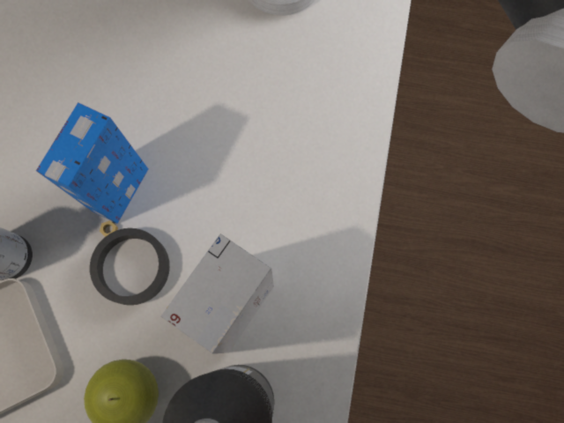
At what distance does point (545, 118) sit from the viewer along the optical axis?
44.0 cm

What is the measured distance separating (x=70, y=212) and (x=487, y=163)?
1266mm

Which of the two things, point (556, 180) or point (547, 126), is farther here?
point (556, 180)

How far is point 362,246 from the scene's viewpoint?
723 millimetres

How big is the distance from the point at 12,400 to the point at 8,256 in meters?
0.18

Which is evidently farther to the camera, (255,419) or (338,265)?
(338,265)

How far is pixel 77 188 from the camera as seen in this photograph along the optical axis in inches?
22.91

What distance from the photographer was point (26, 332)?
0.69 metres

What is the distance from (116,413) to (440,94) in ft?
4.55

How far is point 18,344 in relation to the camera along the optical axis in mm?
691

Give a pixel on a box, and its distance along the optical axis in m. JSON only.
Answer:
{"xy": [220, 296], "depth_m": 0.538}

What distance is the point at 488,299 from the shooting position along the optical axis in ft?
5.06

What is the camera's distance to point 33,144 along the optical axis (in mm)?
756

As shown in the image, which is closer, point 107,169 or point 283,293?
point 107,169

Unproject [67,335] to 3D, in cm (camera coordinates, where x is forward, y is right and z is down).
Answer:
(69.6, -26.7, 15.4)

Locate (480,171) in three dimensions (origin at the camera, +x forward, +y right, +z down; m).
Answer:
(1.630, 0.578, -0.117)

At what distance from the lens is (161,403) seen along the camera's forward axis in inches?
26.66

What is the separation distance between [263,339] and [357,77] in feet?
1.24
